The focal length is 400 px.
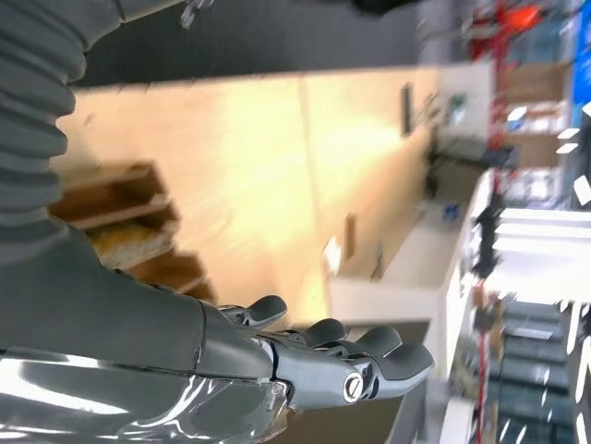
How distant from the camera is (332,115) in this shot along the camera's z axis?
2.764ft

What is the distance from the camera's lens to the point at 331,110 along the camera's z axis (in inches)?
32.89

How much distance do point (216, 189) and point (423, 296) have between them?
1.460ft

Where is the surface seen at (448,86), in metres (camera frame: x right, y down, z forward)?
(0.648, -0.573, 1.635)

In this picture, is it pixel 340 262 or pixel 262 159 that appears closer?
pixel 262 159

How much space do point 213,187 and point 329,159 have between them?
36.3 cm

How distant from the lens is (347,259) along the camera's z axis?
94.0 centimetres

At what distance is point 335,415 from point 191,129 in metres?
0.372

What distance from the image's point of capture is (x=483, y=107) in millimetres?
1633

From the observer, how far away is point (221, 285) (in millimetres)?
547

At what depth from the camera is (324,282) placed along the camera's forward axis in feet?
2.732

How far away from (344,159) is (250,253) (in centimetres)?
39.7

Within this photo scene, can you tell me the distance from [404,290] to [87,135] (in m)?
0.589

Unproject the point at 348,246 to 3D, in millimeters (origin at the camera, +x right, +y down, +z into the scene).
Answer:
(129, 59, 945)

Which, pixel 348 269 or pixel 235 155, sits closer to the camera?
pixel 235 155

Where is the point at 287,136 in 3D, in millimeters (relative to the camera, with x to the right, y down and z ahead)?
(-12, -145, 685)

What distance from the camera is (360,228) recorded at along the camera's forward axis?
1.009 meters

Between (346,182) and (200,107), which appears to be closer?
(200,107)

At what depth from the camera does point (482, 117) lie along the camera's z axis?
1.652 meters

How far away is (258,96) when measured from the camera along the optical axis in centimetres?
60.6

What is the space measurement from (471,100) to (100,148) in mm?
1622
